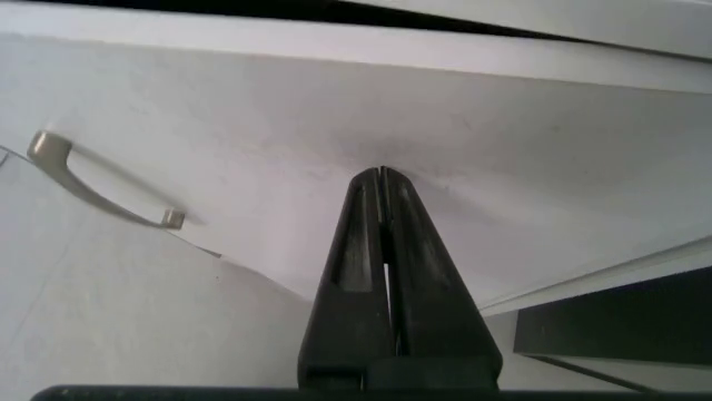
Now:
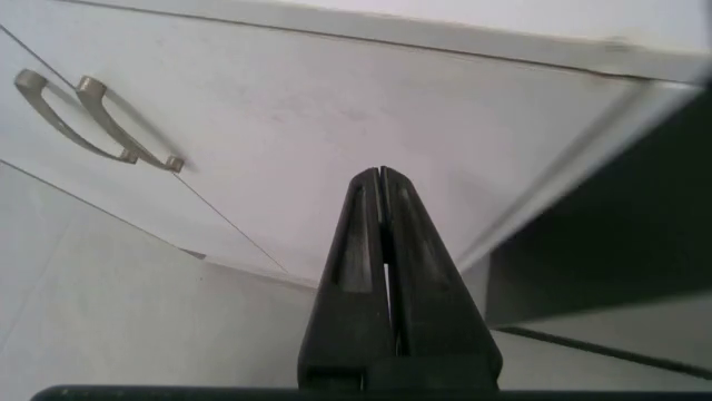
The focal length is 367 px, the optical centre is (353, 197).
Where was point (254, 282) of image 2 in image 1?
[270, 285]
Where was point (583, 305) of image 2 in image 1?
[652, 354]
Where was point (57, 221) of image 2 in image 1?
[76, 210]
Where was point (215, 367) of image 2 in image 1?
[226, 371]
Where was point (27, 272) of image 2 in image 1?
[44, 261]
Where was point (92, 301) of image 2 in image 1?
[107, 294]
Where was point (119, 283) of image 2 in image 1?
[134, 278]
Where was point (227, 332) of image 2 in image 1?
[240, 336]
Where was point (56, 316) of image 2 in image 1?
[70, 308]
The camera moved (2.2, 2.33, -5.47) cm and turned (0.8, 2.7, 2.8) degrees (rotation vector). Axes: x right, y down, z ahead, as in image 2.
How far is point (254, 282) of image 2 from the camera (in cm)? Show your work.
Same point in image 1: (270, 285)
Lens distortion: small
With the camera's turn undone = (270, 285) rotated by (-0.8, -2.7, -2.8) degrees = (256, 296)
Disparity in y = 296 - 282 = 14 px
Pixels from centre = 296 - 197 = 99 px
Depth = (focal length * move down - pixels from centre * move ahead) / disparity = (367 * 2.33 - 99 * (-5.47)) / 14 = (855.11 - (-541.53)) / 14 = 1396.64 / 14 = 99.8 cm
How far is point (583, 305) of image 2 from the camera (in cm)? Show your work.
Same point in image 1: (652, 354)
Lens distortion: small
With the camera's turn undone = (652, 354) rotated by (-0.8, -2.7, -2.8) degrees = (633, 340)
Disparity in x = 633 - 583 = 50 px
Pixels from centre = 633 - 353 = 280 px
Depth = (focal length * move right - pixels from centre * move ahead) / disparity = (367 * 2.2 - 280 * (-5.47)) / 50 = (807.4 - (-1531.6)) / 50 = 2339 / 50 = 46.8 cm
